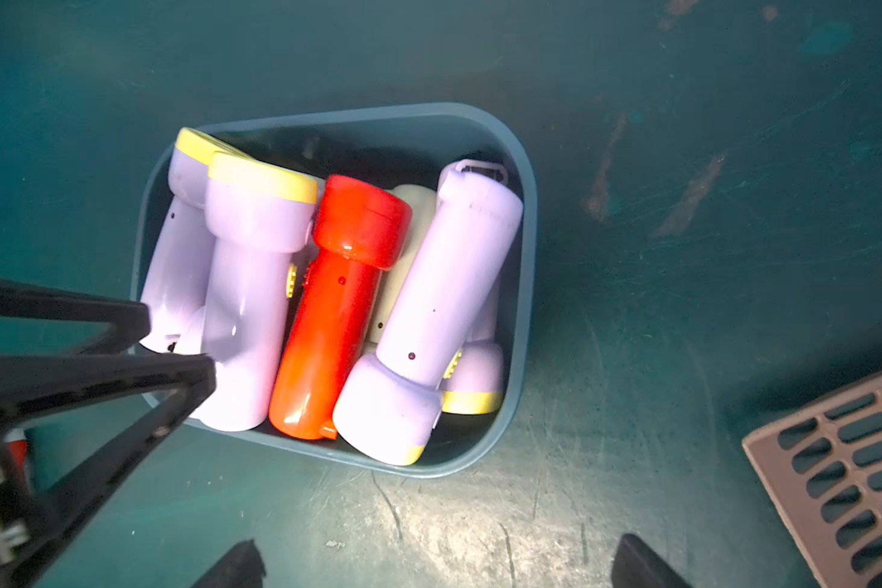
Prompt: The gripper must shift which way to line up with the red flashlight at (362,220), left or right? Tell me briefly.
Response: My answer: left.

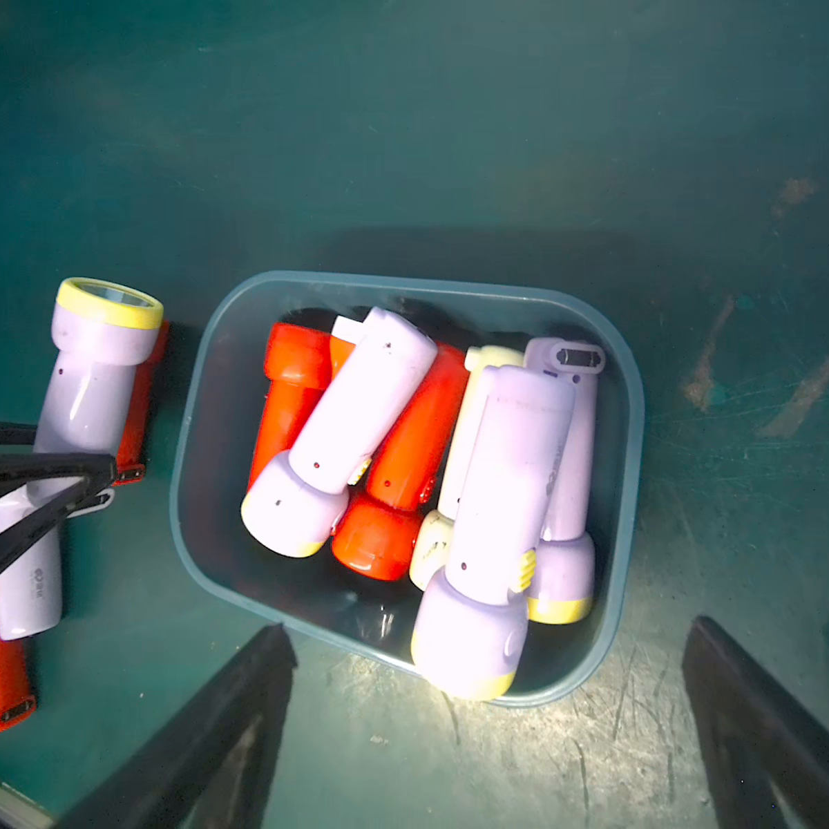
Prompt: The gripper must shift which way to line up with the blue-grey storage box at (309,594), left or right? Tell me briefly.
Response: My answer: left.

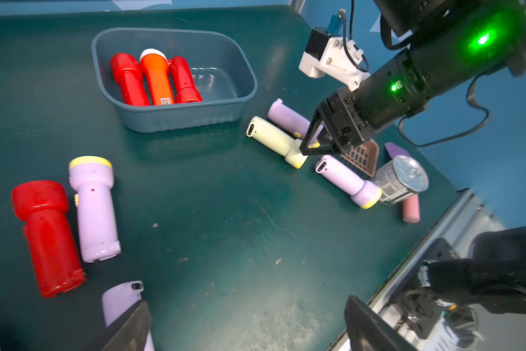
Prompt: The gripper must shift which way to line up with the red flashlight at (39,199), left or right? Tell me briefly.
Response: My answer: left.

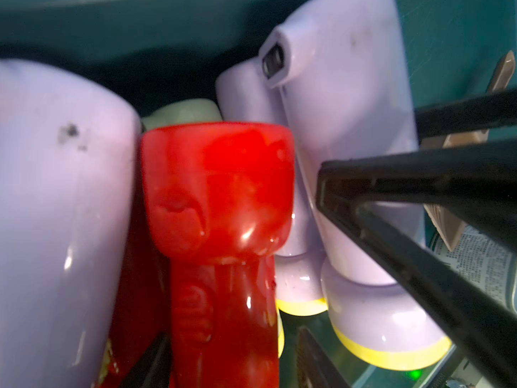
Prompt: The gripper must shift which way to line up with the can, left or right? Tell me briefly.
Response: My answer: right.

